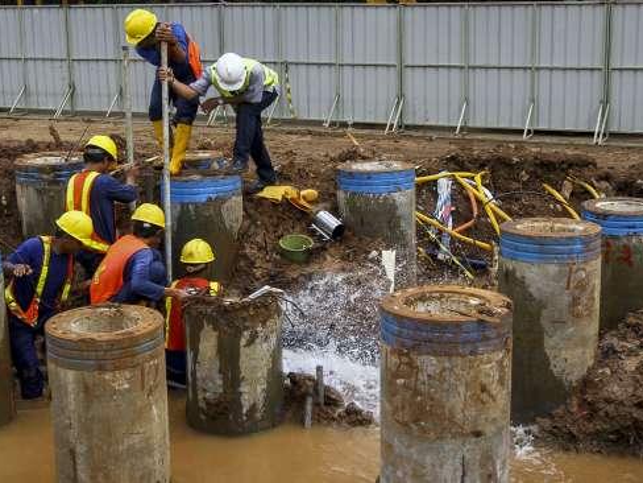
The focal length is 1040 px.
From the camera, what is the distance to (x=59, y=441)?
6.89 meters

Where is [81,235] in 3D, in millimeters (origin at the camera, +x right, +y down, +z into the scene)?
(-1970, -49, 8514)

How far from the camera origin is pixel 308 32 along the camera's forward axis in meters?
18.7

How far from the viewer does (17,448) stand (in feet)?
26.9

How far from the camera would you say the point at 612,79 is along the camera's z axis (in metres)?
16.6

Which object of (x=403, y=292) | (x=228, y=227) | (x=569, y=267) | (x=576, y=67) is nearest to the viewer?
(x=403, y=292)

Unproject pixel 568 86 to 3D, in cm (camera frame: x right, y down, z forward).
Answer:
(402, -252, 1691)

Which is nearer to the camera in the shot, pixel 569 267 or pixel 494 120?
pixel 569 267

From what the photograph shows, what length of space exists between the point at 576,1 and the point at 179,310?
34.5ft

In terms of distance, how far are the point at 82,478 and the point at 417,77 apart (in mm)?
12507

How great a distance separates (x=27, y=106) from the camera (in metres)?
21.9

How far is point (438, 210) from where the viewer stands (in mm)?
11321

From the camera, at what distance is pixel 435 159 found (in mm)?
12704

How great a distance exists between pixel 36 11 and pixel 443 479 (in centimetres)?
1754

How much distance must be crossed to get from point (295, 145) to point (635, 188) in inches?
264

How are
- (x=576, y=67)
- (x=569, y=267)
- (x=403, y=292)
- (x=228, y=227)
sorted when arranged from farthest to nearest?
1. (x=576, y=67)
2. (x=228, y=227)
3. (x=569, y=267)
4. (x=403, y=292)

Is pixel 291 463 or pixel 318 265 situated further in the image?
pixel 318 265

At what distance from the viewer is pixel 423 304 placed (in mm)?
6344

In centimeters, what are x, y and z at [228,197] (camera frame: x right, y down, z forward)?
(-88, -42, 980)

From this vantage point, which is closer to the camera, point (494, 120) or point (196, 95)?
point (196, 95)

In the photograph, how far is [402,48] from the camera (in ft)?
59.2

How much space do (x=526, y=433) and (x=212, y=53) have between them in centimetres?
1340

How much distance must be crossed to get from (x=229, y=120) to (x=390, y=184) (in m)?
10.1
